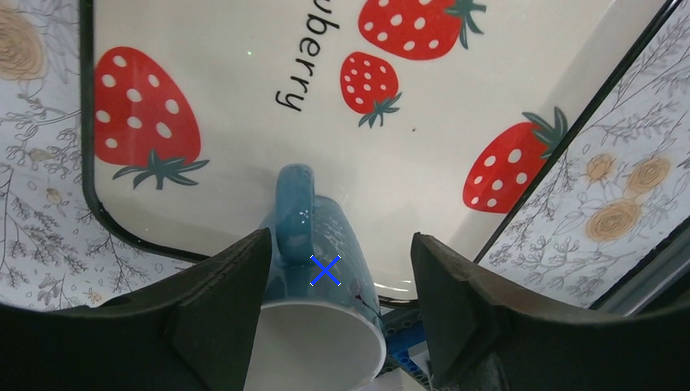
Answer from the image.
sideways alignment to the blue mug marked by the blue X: Left 0.3 inches
